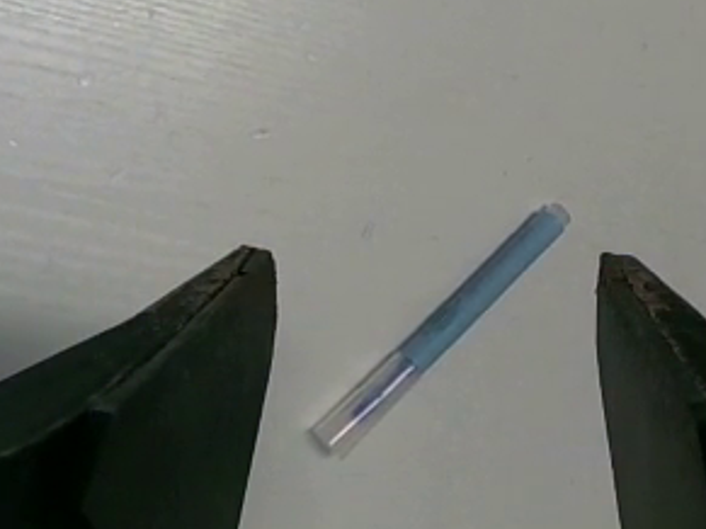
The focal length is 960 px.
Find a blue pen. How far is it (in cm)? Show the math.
Position in the image: (374, 396)
Endpoints: (323, 447), (561, 208)
Size in the image = √((561 − 323)² + (447 − 208)²) = 337 px
Actual size ≈ 11.9 cm
Distance = focal length × actual size ÷ size in the image = 960 × 11.9 ÷ 337 = 33.9 cm
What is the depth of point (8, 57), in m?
0.25
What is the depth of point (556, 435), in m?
0.37
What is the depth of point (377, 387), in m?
0.32
